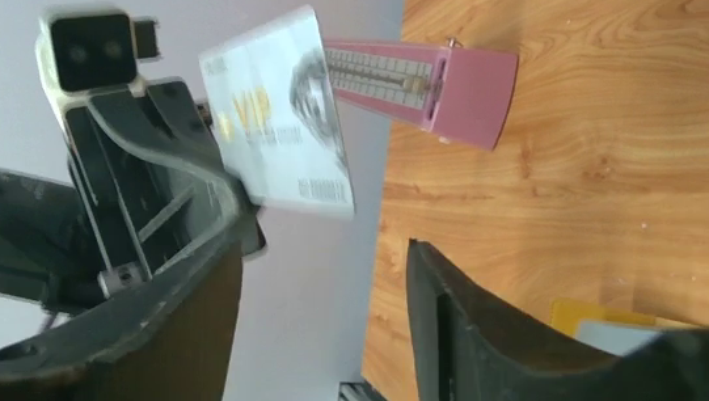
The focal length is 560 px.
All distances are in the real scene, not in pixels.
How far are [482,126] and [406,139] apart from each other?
219 mm

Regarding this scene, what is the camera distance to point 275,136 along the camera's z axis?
0.587 ft

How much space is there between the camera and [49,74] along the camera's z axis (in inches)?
11.40

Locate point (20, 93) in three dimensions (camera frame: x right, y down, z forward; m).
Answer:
(-0.423, -0.135, 0.695)

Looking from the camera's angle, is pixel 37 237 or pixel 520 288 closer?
pixel 37 237

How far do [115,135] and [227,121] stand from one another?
0.081 meters

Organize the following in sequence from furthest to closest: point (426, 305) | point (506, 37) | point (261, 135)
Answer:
1. point (506, 37)
2. point (261, 135)
3. point (426, 305)

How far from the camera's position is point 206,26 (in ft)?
2.503

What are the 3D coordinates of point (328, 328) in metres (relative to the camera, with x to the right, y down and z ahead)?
(-0.039, 0.187, 0.836)

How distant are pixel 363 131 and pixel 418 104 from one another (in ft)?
0.988

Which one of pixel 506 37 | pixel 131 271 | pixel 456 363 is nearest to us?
pixel 456 363

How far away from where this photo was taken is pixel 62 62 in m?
0.282

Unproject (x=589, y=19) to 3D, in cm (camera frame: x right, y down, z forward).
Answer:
(18.1, -14.0, 43.0)

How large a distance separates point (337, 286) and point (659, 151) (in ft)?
1.794

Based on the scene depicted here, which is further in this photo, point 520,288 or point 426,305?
point 520,288

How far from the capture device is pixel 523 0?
1.686 feet

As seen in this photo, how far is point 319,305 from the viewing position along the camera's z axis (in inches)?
32.57

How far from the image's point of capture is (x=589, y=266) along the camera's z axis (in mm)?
402

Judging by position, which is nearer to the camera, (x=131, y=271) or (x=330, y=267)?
(x=131, y=271)

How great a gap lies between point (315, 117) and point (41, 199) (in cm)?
23.1

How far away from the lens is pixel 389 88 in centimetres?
51.2

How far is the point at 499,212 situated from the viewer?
1.682 ft

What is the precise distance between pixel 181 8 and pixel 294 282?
41.2 centimetres
